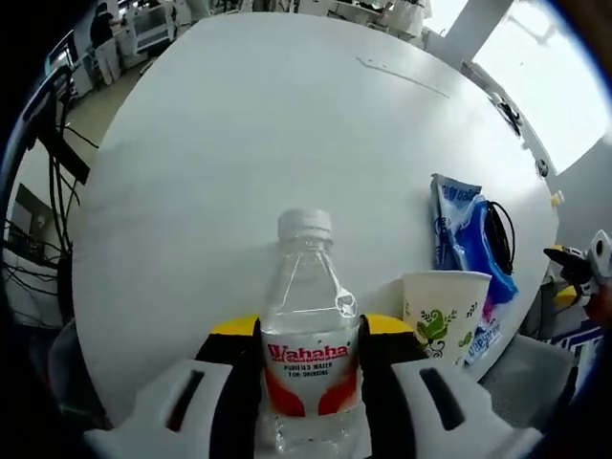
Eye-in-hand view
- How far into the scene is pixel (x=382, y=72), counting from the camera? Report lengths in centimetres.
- 30.7 centimetres
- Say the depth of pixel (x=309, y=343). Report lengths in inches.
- 3.1 inches
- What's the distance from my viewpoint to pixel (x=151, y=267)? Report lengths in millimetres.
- 120 millimetres
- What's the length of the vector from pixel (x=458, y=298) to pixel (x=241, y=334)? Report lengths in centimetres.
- 12.7 centimetres
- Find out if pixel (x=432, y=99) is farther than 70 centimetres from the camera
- No
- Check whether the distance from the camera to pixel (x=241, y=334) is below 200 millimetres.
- Yes
